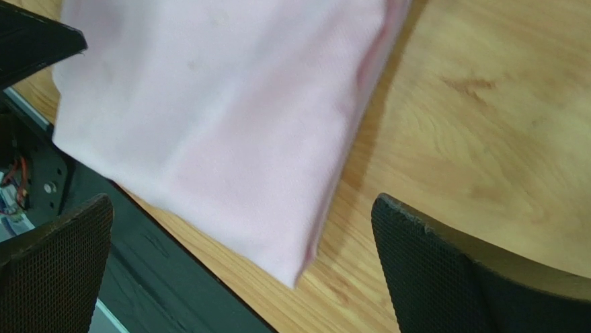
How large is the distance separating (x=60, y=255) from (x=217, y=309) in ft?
0.804

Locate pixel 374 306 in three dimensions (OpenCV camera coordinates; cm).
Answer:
(4.6, 8.3, 26.7)

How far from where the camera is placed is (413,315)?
12.0 cm

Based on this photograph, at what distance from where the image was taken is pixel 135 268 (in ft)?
1.201

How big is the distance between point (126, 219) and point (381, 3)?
271 millimetres

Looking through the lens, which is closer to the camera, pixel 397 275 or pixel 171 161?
pixel 397 275

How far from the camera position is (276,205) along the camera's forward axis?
9.75 inches

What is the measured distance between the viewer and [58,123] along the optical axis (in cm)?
32.7

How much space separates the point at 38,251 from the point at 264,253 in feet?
0.560

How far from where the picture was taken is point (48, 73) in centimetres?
37.6

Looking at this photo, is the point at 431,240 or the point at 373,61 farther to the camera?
the point at 373,61

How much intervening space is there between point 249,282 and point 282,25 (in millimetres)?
179

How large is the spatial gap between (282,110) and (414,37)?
0.077 meters

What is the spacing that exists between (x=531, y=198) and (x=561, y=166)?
0.064 feet

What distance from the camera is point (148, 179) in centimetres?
28.4

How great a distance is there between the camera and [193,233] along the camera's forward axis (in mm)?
328

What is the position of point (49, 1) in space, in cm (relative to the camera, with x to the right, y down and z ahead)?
(-21.7, -14.5, 35.3)

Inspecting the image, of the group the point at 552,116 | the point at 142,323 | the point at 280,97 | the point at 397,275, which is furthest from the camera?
the point at 142,323

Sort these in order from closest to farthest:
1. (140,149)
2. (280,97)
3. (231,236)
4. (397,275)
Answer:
(397,275), (280,97), (231,236), (140,149)

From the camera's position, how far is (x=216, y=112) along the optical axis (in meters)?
0.256

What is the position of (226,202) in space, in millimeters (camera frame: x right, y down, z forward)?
(-42, 22, 260)

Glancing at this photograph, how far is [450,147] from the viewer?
0.228m

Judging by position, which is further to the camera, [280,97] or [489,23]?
[280,97]
